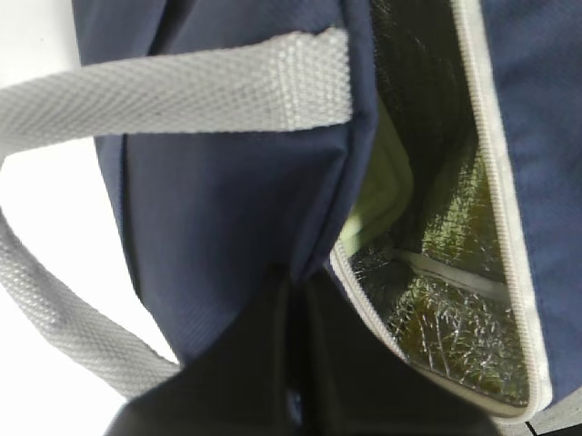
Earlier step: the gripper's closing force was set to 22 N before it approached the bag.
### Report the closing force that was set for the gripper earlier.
The closing force was set to 22 N.

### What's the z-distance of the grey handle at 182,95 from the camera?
It's roughly 100 mm from the lens.

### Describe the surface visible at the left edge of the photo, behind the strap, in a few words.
A plain, bright white surface.

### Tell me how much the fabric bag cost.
I can't tell the bag's price from a photo.

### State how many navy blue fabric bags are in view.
There is one navy blue fabric bag.

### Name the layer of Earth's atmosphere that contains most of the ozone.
Most of the ozone is found in the stratosphere.

